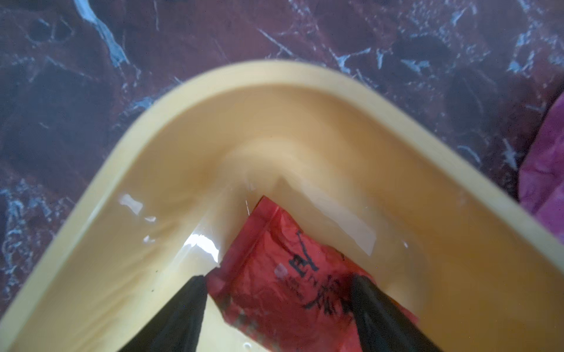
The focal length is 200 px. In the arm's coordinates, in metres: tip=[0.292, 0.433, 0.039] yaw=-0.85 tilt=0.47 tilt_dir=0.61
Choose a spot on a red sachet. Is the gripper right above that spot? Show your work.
Red sachet: pixel (279, 286)
Spot straight below the gripper: (278, 286)
Offset right in the picture ~ 0.000 m
Offset up in the picture ~ 0.003 m
Picture right, in the arm's axes = (cos(yaw), sin(yaw)) = (cos(-0.85), sin(-0.85)) = (0.660, -0.751)
Picture up, in the arm's axes = (-sin(yaw), cos(yaw)) = (0.751, 0.660)
Move = offset right * picture right + offset up * picture up = 0.000 * (0.660, -0.751) + 0.003 * (0.751, 0.660) = (0.002, 0.002) m
New position = tip + move = (0.292, 0.433) + (0.002, 0.002) = (0.294, 0.435) m
Length of the move = sqrt(0.002**2 + 0.002**2) = 0.003 m
Lined up (within 0.02 m)? 0.003 < 0.02, so yes
